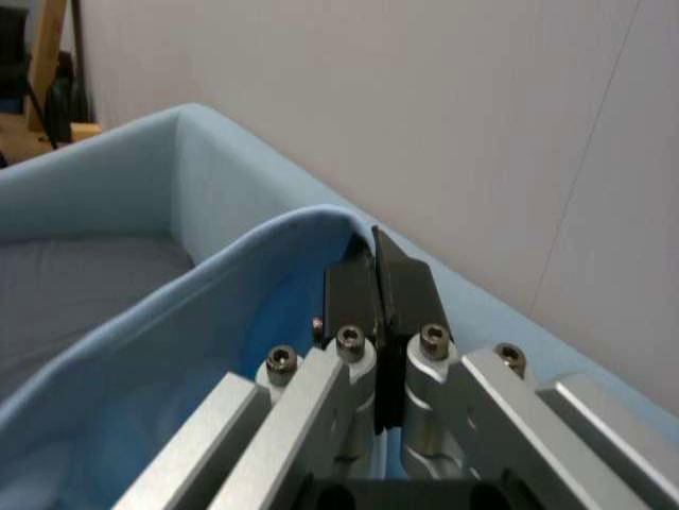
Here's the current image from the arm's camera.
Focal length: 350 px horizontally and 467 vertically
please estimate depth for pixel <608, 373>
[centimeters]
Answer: Approx. 45.7 cm
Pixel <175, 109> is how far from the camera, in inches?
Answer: Approx. 45.9 in
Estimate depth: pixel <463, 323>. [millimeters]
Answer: Approx. 514 mm
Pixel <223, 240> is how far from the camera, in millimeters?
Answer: Approx. 1025 mm
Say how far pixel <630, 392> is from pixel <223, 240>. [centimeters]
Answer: Approx. 94.1 cm
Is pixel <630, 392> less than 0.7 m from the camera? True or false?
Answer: True
